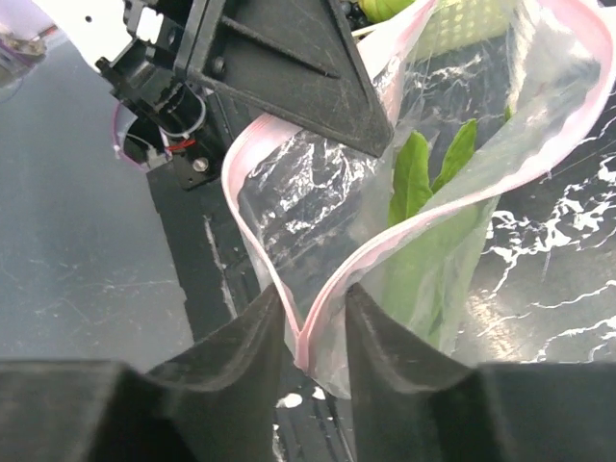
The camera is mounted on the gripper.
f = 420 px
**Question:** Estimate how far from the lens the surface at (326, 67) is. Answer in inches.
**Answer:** 6.3

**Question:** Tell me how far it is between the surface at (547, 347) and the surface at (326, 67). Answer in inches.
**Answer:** 13.6

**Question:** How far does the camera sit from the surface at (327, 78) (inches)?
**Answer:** 6.5

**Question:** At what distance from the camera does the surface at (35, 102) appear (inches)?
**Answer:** 26.1

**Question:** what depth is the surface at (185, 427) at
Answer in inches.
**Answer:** 2.0

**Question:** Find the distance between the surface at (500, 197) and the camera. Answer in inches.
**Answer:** 16.7

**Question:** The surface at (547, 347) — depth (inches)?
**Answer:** 14.7

